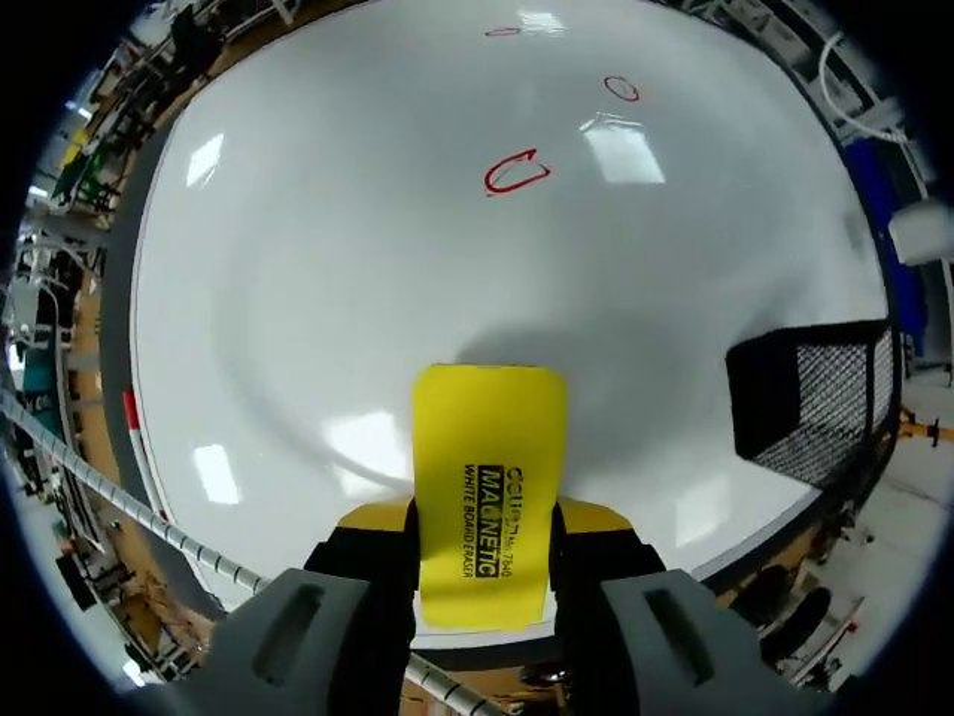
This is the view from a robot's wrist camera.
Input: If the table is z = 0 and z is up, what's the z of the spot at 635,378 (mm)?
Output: 0
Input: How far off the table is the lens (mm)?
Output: 143
